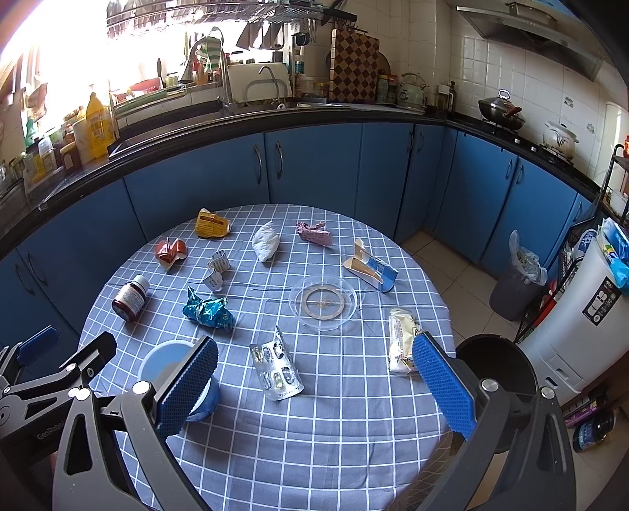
Prompt: Say which is nearer to the lens: the surface at (183, 330) or the black bin near (497, 368).
Response: the surface at (183, 330)

Prompt: Say which is nearer to the lens: the surface at (321, 223) or the blister pack near (277, 368).
Response: the blister pack near (277, 368)

Prompt: Say which is nearer to the lens: the surface at (205, 397) or the surface at (317, 170).
Response: the surface at (205, 397)

Prompt: Say which is nearer to the lens: the surface at (304, 219) or the surface at (323, 70).
Response: the surface at (304, 219)

Prompt: Need depth of the surface at (238, 307) from the camera.
Response: 31.8 cm

Prompt: How far does the black bin near (497, 368) sit from the blister pack near (277, 368)?
Response: 43.2 cm

Prompt: If you stretched a string from the surface at (238, 307) straight to the surface at (323, 70), how long would it be?
Response: 131.4 cm

